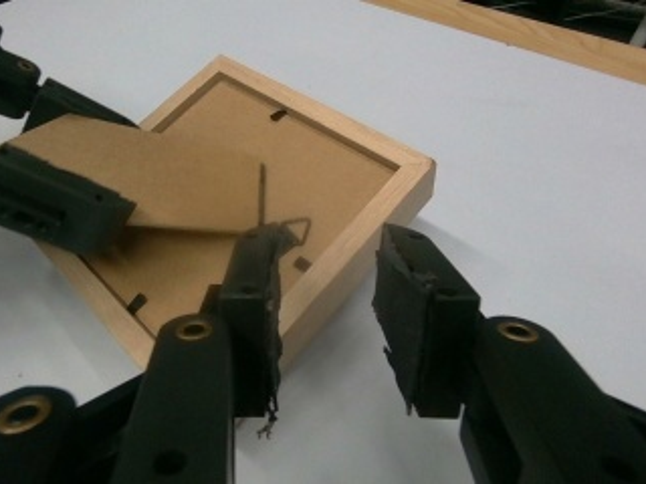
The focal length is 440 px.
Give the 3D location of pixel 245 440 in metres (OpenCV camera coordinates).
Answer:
(-0.027, 0.069, 0.150)

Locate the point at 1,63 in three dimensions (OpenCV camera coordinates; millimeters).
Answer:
(-111, -62, 142)

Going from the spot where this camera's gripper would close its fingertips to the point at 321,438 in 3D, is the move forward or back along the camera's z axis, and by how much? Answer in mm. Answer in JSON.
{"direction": "forward", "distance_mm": 39}

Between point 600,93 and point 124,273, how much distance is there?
0.300 m

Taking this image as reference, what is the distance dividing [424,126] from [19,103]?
207mm

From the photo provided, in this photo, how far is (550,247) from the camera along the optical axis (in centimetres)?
20.8

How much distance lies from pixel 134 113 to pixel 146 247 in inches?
5.86

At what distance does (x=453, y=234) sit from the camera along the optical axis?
0.212 m

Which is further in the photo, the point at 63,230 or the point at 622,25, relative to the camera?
the point at 622,25

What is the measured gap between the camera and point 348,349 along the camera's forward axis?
173 millimetres

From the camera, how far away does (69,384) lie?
0.160 meters

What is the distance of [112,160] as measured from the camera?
0.493 feet

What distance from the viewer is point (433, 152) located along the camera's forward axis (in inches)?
9.88

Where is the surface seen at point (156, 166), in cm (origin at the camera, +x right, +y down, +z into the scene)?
(-6.1, -2.8, 15.7)

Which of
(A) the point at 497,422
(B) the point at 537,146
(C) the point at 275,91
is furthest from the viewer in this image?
(B) the point at 537,146

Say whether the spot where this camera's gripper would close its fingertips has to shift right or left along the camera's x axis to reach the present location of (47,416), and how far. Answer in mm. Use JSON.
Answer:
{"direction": "left", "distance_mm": 34}

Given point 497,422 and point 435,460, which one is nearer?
point 497,422

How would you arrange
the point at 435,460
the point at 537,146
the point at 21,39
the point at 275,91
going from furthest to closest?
the point at 21,39 → the point at 537,146 → the point at 275,91 → the point at 435,460

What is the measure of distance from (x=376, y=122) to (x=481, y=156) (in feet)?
0.209

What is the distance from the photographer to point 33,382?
160 mm

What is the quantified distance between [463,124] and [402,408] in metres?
0.177

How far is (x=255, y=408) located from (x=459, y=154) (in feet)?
0.685

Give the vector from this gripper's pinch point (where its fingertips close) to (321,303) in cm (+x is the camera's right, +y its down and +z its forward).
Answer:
(0.0, 1.4, 3.5)

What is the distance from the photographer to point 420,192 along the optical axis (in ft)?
0.550

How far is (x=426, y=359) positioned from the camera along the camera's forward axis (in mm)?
77

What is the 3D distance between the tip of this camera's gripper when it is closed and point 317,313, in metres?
0.039

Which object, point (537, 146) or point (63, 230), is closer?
point (63, 230)
